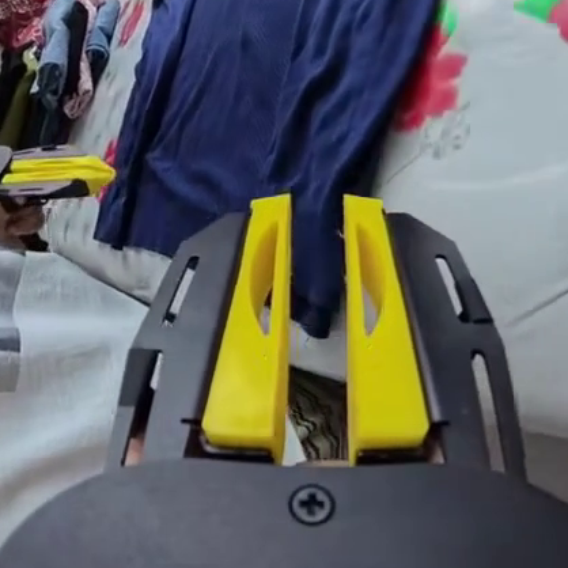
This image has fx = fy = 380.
Find the distance between the surface at column 421, row 333 and the camera. Tell me briefly. Approximately 7.7 cm.
I need to know which is nearer the camera, the surface at column 184, row 65 or the surface at column 436, row 373. Answer in a sentence. The surface at column 436, row 373 sits closer.
What is the distance between the camera and the surface at column 171, row 424? Tell me briefly. 6.7 cm or so.
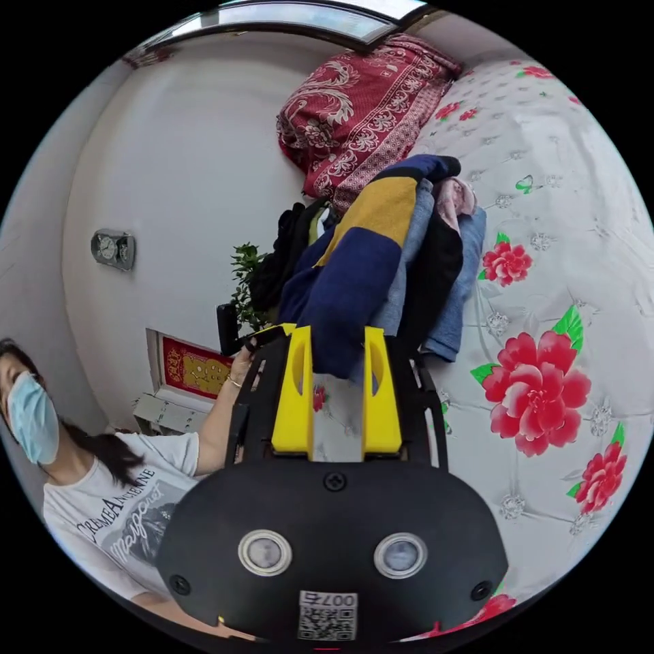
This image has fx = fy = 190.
Find the distance between the surface at column 165, row 361 and the camera. Tell me briefly. Approximately 150.5 cm.
I need to know which is nearer the camera, the surface at column 230, row 248 or the surface at column 493, row 272. Answer in a sentence. The surface at column 493, row 272 sits closer.
What is the distance between the camera and the surface at column 219, row 257? Tell me briefly. 104.7 cm or so.
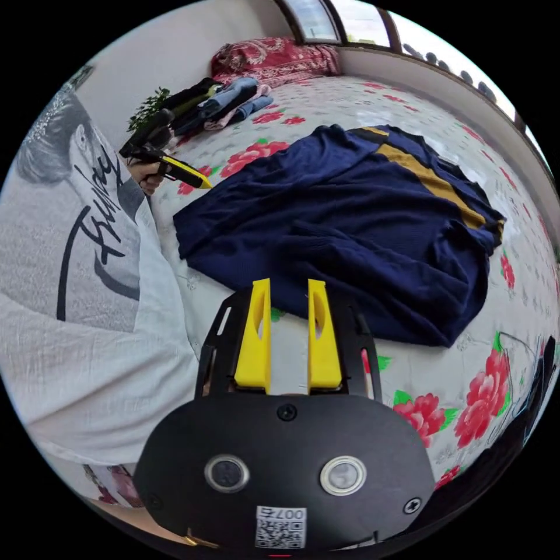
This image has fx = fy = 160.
Find the distance between the surface at column 178, row 221 and the camera. Tell me briefly. Approximately 30.9 cm.
I need to know which is nearer the camera, the surface at column 344, row 282 or the surface at column 318, row 356. Answer in a sentence. The surface at column 318, row 356 sits closer.
What is the distance between the camera and the surface at column 377, row 185? Tell me briefly. 21.9 cm or so.
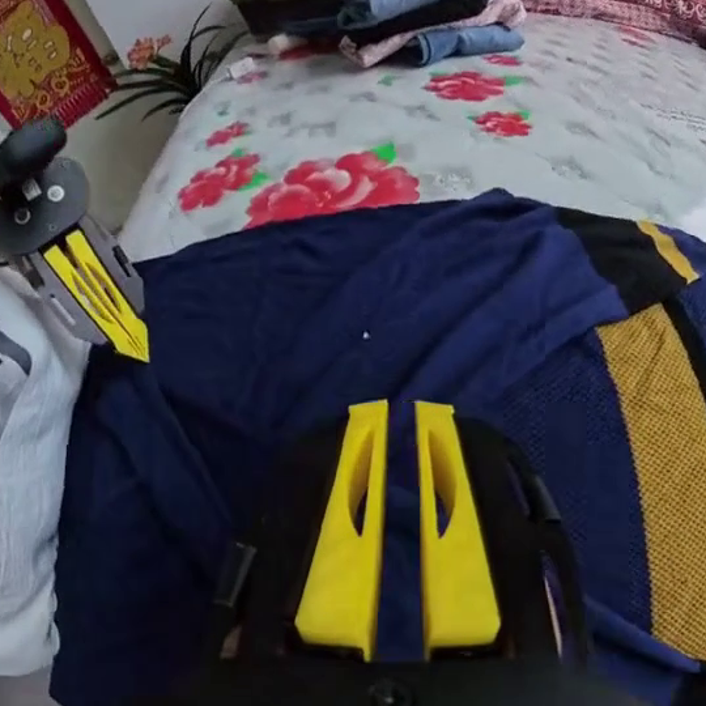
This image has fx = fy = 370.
Find the distance between the surface at column 415, row 272 and the camera. Tell me briefly. Approximately 28.7 cm.
I need to know which is nearer the camera, the surface at column 272, row 309 or the surface at column 570, row 160. Answer in a sentence. The surface at column 272, row 309 sits closer.
What is the distance between the camera and the surface at column 420, row 307? Tell me briefly. 27.0 cm or so.
